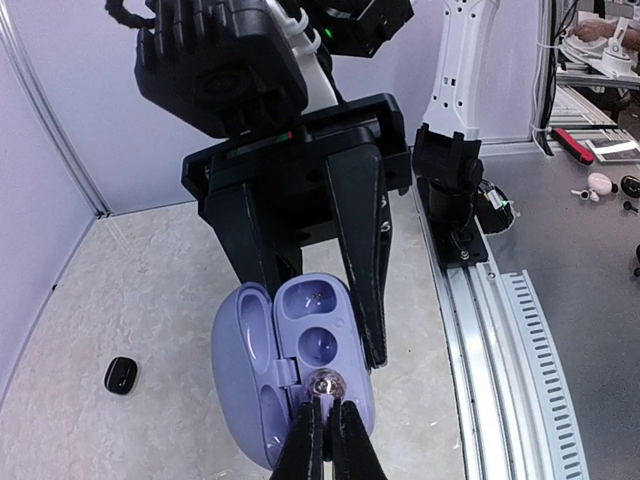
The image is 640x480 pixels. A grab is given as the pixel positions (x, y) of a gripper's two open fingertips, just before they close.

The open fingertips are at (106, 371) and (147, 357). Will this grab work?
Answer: Yes

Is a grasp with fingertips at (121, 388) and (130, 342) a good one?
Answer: No

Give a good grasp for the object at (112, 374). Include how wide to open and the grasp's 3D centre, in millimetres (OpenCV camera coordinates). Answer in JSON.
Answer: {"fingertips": [[102, 377], [147, 376]], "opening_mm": 84, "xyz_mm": [-267, 185, 404]}

